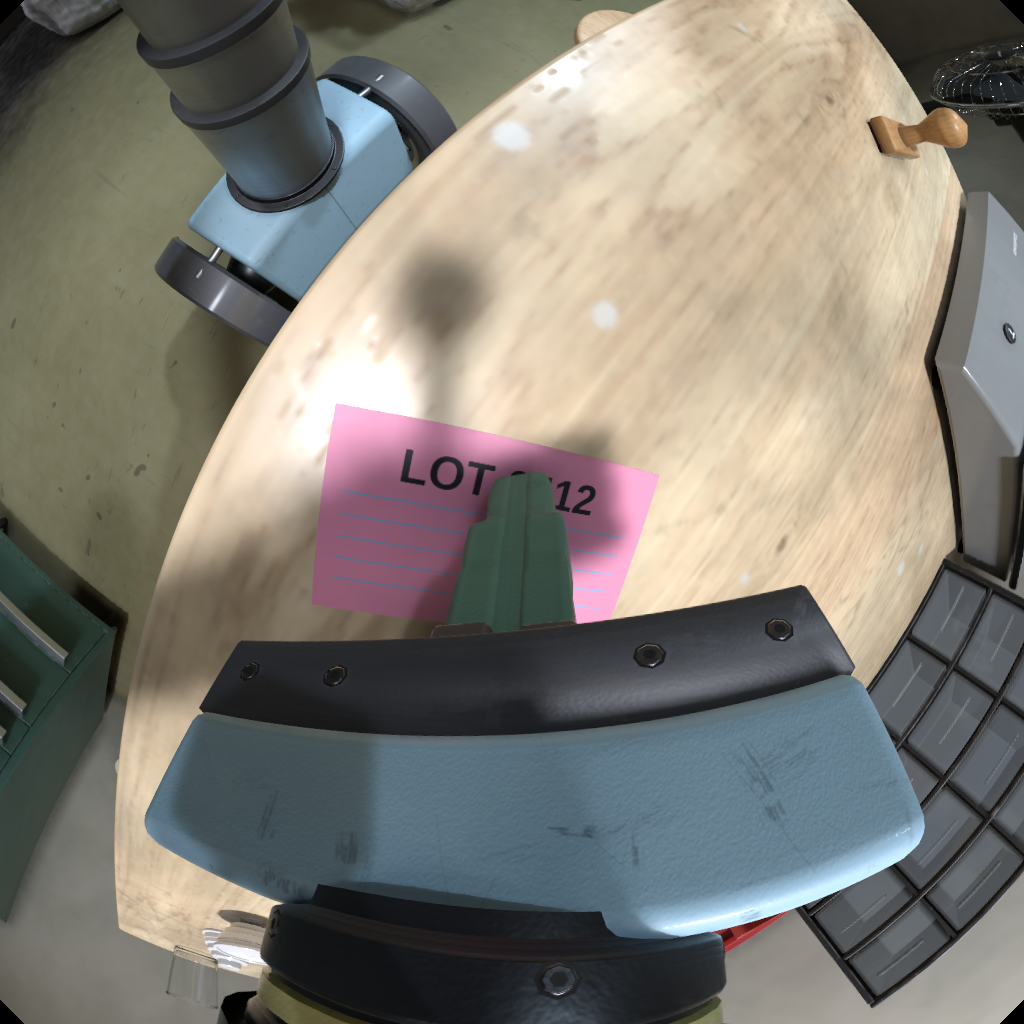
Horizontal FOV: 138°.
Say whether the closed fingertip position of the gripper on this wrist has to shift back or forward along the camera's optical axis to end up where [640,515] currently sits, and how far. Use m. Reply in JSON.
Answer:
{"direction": "forward", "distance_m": 0.019}

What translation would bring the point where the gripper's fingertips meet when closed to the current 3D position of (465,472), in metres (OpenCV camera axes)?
(-0.021, -0.009, -0.004)

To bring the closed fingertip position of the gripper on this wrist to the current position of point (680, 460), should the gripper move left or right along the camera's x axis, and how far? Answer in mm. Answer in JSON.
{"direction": "right", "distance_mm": 67}

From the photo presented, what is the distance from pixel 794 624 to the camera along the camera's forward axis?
2.10 inches

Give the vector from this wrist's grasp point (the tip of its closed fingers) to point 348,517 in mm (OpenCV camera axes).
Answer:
(-62, 7, -10)

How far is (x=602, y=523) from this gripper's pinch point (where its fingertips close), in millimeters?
37

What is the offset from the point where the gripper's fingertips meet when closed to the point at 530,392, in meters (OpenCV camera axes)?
(0.002, -0.037, -0.007)

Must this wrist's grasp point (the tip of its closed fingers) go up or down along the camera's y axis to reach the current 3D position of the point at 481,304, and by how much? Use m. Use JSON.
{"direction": "up", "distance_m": 0.065}

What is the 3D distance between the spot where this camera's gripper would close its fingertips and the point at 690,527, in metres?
0.083

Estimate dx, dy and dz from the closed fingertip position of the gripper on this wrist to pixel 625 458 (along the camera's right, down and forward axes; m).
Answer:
(0.040, -0.016, 0.010)

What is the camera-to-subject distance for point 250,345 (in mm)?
820

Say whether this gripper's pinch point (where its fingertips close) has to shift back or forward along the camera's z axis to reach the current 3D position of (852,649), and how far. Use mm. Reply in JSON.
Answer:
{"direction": "forward", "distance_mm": 127}

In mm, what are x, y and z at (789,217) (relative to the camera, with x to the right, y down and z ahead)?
(140, -148, 146)

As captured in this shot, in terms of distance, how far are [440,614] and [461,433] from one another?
0.071 metres

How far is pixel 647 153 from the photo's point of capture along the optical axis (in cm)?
12.4

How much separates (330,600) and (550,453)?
0.327 ft

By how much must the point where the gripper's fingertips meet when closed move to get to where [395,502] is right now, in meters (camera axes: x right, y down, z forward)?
(-0.045, 0.002, -0.007)

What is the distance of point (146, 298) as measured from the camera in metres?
0.691

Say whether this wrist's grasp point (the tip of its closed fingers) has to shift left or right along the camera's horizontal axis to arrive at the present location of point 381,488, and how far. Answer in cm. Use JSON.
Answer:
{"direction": "left", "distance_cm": 5.0}

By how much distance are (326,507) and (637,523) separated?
0.400 ft
